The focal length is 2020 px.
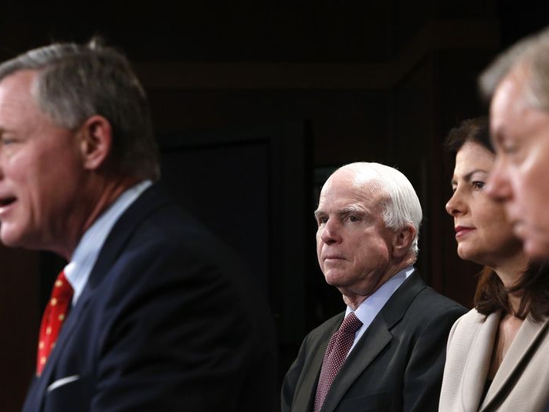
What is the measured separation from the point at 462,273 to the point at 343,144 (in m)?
2.24

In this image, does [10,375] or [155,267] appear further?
[10,375]

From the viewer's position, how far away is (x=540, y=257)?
2.42m

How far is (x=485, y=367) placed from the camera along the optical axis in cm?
482

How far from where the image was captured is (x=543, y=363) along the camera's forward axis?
14.3 feet

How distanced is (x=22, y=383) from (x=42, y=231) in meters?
9.94

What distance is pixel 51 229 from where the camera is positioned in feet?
11.5

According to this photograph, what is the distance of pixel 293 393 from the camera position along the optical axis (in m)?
6.25

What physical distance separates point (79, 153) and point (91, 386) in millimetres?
561

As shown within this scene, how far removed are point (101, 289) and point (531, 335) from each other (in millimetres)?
1558

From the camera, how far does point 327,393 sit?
5613 millimetres

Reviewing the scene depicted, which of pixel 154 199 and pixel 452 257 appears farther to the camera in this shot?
pixel 452 257

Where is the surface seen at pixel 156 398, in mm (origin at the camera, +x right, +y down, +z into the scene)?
(-175, 284, 2990)

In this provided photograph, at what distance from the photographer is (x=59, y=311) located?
3635 millimetres

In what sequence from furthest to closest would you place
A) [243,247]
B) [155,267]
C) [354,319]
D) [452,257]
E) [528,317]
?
[452,257] > [243,247] > [354,319] > [528,317] > [155,267]

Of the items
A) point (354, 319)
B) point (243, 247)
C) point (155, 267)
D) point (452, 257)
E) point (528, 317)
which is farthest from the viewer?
point (452, 257)

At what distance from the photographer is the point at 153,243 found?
126 inches

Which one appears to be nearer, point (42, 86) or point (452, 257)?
point (42, 86)

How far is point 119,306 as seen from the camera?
310 centimetres

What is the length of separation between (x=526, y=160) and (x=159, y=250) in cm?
98

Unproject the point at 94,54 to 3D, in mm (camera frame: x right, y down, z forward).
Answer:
(-322, -271, 3616)

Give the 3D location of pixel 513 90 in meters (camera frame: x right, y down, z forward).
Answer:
(0.28, -0.14, 2.38)

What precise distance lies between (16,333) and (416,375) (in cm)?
833
